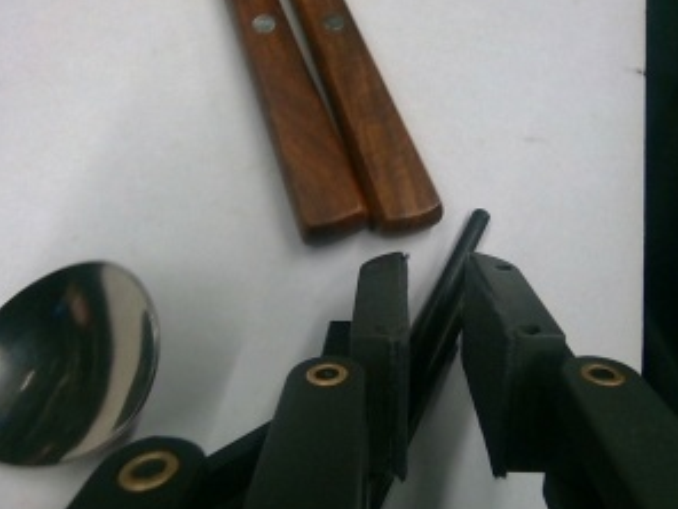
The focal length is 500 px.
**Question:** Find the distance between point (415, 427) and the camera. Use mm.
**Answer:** 103 mm

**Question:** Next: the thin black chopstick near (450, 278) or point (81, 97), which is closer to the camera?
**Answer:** the thin black chopstick near (450, 278)

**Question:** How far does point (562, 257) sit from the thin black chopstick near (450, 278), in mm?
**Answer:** 30 mm

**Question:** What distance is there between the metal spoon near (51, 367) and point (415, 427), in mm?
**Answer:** 75 mm

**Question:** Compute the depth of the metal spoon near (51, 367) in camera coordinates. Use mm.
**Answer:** 106 mm

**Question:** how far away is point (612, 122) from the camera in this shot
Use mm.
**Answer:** 133 mm

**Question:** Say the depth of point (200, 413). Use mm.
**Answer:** 106 mm

